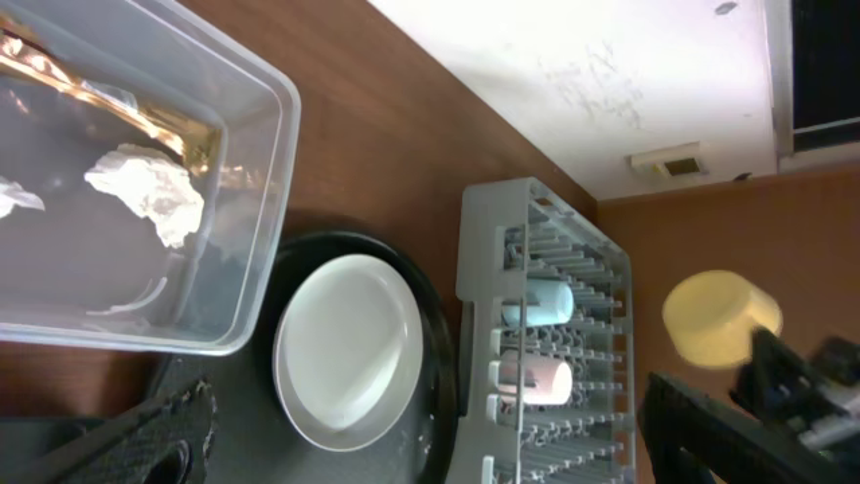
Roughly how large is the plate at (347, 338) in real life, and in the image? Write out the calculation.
True span: about 18.7 cm
Opposite edges: (334, 449), (362, 255)
Apparent span = sqrt((362 - 334)^2 + (449 - 255)^2) = 196 px
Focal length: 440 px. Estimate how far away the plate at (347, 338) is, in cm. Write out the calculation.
Distance from the camera = focal length * true span / apparent span = 440 * 18.7 / 196 = 42.0 cm
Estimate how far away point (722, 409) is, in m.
0.074
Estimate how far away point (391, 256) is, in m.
0.483
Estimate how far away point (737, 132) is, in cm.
75.4
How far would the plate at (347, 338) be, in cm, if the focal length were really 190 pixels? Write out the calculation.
Distance from the camera = focal length * true span / apparent span = 190 * 18.7 / 196 = 18.1 cm
